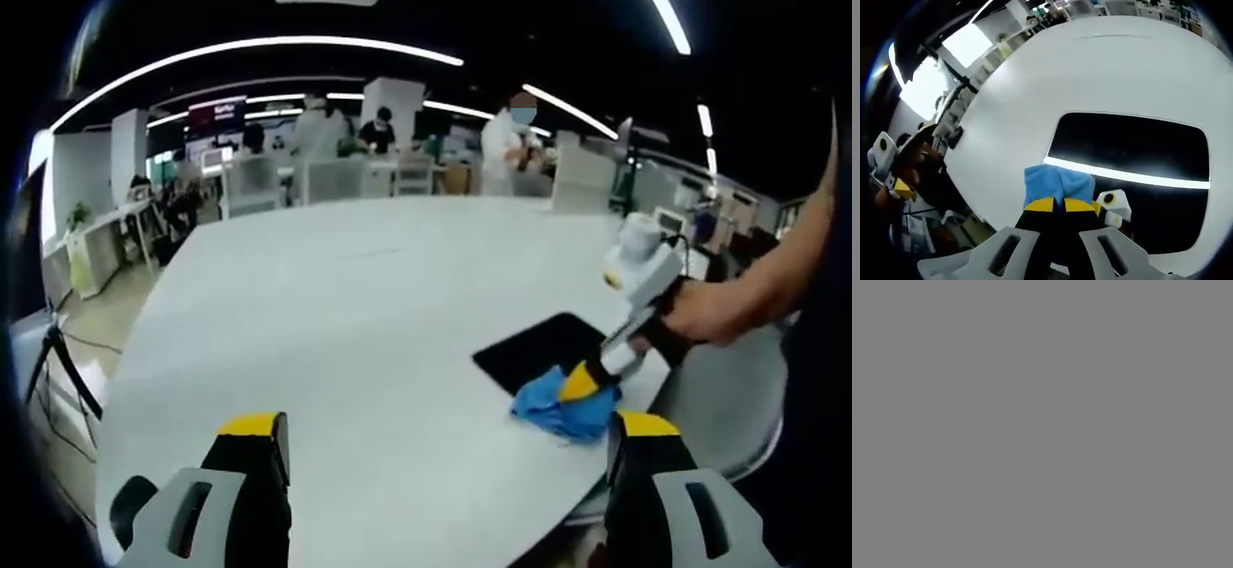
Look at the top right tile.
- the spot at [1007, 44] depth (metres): 2.593
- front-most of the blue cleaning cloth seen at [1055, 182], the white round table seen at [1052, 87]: blue cleaning cloth
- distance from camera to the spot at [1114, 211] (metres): 0.098
